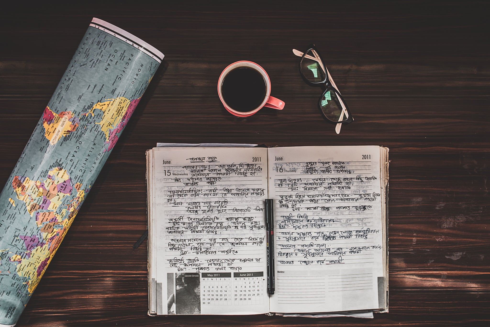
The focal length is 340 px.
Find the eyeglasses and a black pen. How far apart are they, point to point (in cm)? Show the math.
Eyeglasses: pixel (331, 93), depth ≈ 48.7 cm
Black pen: pixel (270, 244), depth ≈ 48.8 cm
Gap across the image ≈ 23.6 cm
Depth gap = 48.8 - 48.7 = 0.1 cm
Distance = √(gap across the image² + depth gap²) = √(23.6² + 0.1²) = 23.6 cm
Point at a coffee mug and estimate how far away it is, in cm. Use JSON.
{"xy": [246, 89], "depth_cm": 45.9}
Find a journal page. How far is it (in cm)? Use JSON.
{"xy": [327, 228], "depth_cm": 49.6}
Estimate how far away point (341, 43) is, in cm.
48.7
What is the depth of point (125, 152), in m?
0.485
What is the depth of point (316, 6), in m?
0.486
